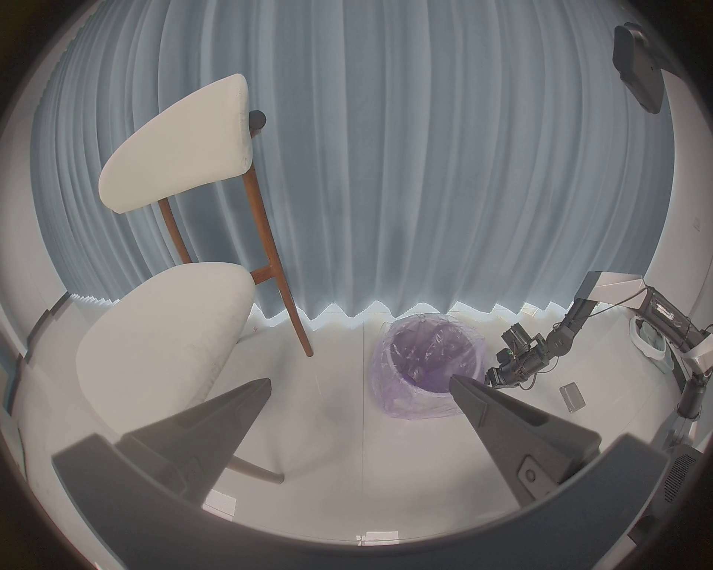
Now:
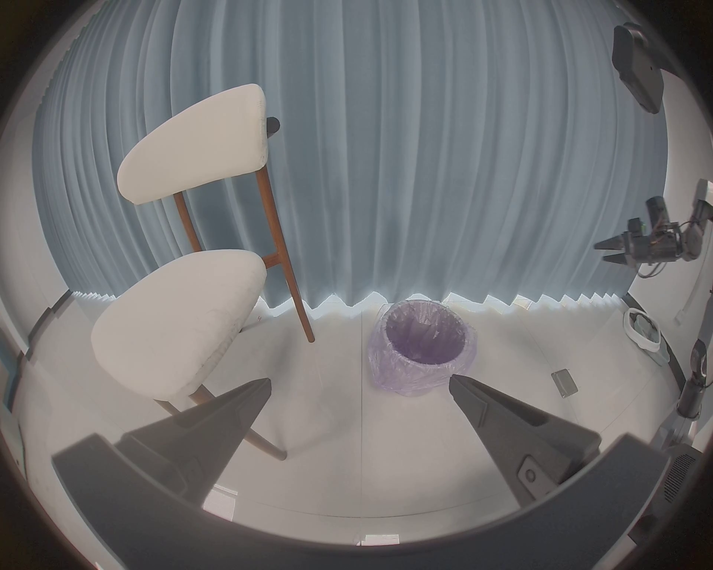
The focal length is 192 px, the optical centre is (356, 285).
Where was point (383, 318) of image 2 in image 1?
[386, 334]
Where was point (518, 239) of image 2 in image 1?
[528, 246]
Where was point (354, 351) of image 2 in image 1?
[355, 366]
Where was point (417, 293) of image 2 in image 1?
[423, 302]
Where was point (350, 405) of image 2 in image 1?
[351, 424]
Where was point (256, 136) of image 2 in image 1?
[236, 133]
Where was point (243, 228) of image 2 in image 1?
[235, 235]
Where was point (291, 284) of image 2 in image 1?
[285, 297]
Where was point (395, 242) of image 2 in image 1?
[399, 250]
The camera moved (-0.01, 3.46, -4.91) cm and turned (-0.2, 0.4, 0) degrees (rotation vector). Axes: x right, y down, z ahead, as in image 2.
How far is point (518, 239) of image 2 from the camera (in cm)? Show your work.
Same point in image 1: (528, 246)
Lens distortion: too large to triangulate
Estimated depth ≈ 67.2 cm
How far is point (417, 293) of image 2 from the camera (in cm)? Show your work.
Same point in image 1: (423, 302)
Lens distortion: small
With the camera's turn undone = (423, 302) rotated by (0.2, -0.4, 0) degrees = (421, 301)
Shift in y = 301 - 293 = 8 px, too small to triangulate
Estimated depth ≈ 91.3 cm
